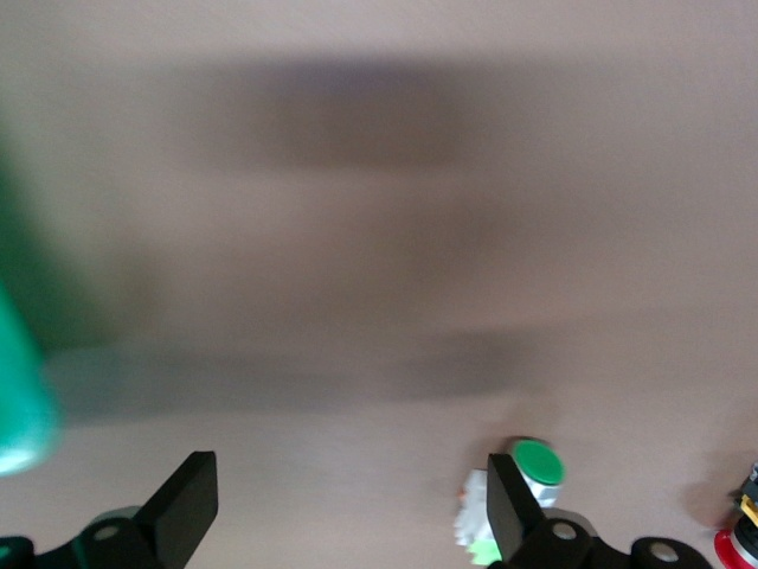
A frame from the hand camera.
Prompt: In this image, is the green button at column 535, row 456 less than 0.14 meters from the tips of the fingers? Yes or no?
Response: yes

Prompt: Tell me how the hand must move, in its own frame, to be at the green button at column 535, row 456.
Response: 0.083 meters to the right, then 0.021 meters down, then 0.050 meters forward

